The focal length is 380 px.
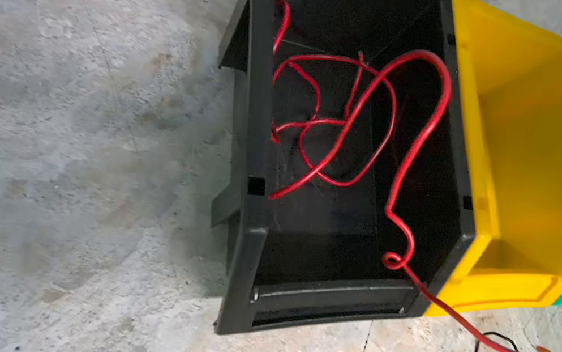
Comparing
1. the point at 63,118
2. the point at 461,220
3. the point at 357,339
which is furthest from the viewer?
the point at 357,339

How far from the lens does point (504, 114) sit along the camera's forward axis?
0.953ft

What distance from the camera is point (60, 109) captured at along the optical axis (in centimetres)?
21.0

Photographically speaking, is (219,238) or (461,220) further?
(219,238)

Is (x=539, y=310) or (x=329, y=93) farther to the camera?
(x=539, y=310)

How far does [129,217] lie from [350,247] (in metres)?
0.13

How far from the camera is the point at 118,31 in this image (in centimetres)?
22.8

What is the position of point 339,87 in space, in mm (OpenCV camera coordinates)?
(43, -58, 266)

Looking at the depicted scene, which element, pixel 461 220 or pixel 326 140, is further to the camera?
pixel 326 140

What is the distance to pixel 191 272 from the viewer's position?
212 millimetres

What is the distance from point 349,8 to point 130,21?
126 mm

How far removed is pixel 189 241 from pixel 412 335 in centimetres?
15.6

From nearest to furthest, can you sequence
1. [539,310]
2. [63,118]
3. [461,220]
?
[461,220] < [63,118] < [539,310]

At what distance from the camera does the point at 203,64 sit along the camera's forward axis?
0.787ft

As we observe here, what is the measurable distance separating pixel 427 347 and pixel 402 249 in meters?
0.08

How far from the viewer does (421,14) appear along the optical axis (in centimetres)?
22.4

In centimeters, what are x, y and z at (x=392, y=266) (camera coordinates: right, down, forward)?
(6.5, 4.8, 21.1)

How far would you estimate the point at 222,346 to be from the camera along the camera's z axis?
20.9 centimetres

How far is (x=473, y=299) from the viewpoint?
0.23 m

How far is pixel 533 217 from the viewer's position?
259 millimetres

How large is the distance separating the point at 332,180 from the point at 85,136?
138 millimetres

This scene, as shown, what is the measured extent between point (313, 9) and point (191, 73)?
3.19 inches

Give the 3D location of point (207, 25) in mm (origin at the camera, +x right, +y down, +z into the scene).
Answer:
(-43, -87, 246)
